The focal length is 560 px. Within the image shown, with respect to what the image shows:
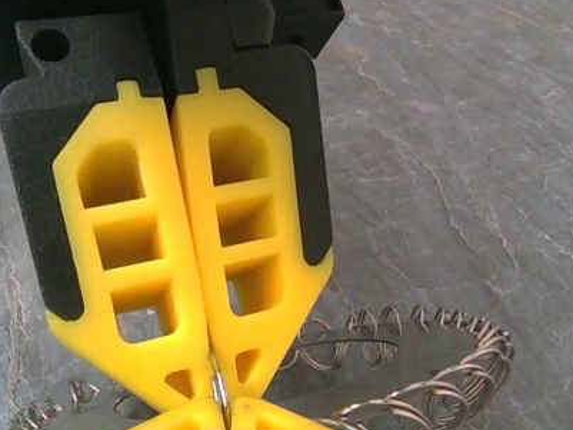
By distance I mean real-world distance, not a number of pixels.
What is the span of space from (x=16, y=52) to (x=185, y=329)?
61 mm

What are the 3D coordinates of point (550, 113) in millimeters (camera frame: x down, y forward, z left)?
(-70, 402, -181)

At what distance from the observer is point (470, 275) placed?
28.7 centimetres

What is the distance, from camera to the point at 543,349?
0.260 metres

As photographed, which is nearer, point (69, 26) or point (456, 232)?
point (69, 26)

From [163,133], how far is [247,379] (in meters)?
0.047

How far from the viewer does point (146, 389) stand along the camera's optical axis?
94 mm

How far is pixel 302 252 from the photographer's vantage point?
0.345 ft

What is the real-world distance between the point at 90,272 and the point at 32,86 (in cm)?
3.1

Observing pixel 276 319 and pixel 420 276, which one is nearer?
pixel 276 319

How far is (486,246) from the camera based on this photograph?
303mm

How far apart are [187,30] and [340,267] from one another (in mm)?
200

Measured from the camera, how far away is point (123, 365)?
0.092 metres

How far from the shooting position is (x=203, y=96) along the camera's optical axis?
9.6 centimetres

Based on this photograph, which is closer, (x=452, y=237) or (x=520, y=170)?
(x=452, y=237)

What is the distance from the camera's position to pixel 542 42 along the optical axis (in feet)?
1.576

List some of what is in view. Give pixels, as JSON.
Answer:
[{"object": "ribbed keyring", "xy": [420, 386]}]

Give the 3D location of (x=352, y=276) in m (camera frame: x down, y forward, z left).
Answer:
(0.030, 0.278, -0.032)
